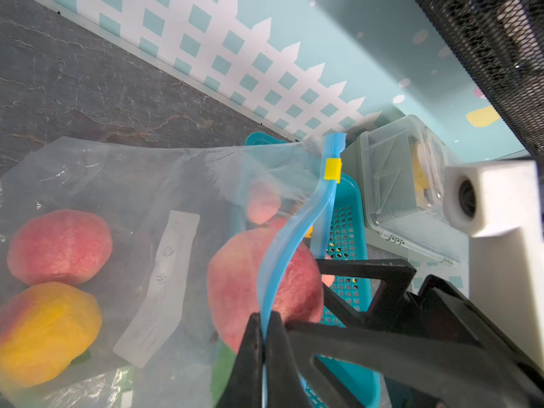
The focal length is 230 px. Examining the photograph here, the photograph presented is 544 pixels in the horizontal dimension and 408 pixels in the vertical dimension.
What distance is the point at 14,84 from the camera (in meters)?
0.266

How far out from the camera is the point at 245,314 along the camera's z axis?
0.385 feet

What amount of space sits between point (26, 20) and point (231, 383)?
480 mm

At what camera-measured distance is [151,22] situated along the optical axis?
0.358m

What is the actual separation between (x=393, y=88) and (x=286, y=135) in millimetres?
246

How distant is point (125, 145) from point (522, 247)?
1.319ft

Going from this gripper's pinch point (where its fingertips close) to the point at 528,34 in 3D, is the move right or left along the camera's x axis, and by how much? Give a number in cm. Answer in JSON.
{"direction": "right", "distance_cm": 23.4}

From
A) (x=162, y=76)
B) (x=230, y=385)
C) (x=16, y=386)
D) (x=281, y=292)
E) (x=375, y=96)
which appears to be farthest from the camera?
(x=375, y=96)

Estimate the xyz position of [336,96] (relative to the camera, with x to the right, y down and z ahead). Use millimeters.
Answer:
(136, -215, 484)

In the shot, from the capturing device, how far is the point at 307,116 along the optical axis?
1.754 ft

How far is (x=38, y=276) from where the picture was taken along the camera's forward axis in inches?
8.60

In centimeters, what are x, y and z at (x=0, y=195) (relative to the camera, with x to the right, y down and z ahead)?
(-29.5, -0.8, 23.6)

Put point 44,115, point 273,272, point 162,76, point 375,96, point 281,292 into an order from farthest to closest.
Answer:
point 375,96, point 162,76, point 44,115, point 281,292, point 273,272

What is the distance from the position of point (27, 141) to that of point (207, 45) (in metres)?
0.292

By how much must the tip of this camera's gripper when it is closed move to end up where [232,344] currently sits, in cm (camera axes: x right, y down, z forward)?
(-1.7, 1.9, 2.2)

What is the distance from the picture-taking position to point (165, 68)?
0.418 m

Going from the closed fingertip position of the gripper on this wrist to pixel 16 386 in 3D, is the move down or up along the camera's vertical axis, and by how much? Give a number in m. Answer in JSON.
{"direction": "down", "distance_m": 0.100}

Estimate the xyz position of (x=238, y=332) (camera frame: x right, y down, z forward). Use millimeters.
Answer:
(-17, 60, 117)

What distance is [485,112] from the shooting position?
1.665ft

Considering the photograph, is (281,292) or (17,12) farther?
(17,12)

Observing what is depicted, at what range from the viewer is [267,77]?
443 millimetres

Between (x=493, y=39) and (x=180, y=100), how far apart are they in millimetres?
407

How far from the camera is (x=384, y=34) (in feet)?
1.220

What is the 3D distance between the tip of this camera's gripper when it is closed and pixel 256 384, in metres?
0.033

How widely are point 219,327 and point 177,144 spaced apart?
12.56 inches

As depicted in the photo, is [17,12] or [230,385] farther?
[17,12]

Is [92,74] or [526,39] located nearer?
[526,39]
